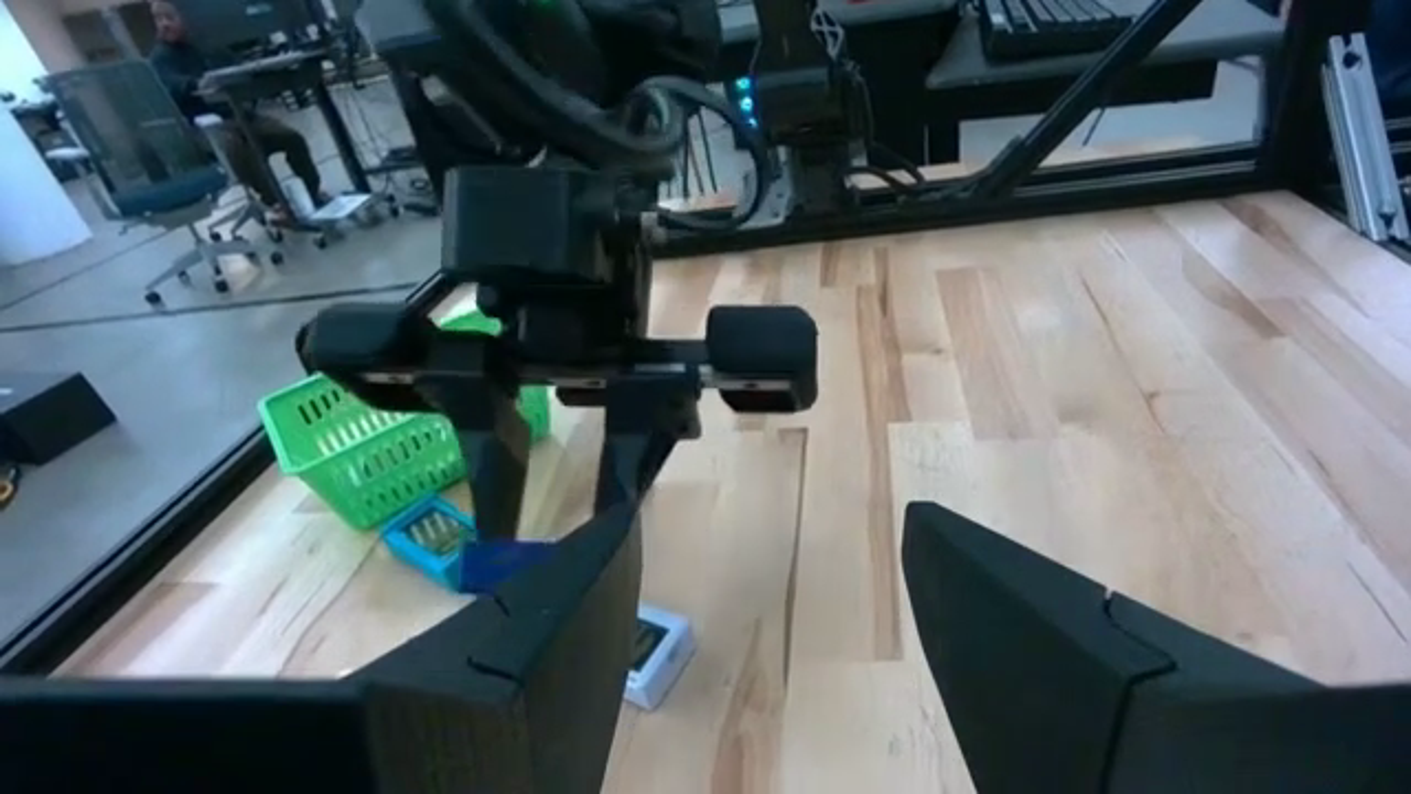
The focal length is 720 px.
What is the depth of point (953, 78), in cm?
81.8
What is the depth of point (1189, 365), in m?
0.383
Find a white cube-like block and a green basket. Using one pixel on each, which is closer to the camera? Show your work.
White cube-like block: at (664, 629), depth ≈ 27.7 cm
Green basket: at (375, 459), depth ≈ 37.9 cm
Compare the depths: 27.7 < 37.9
Closer: white cube-like block
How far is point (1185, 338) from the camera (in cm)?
40.4
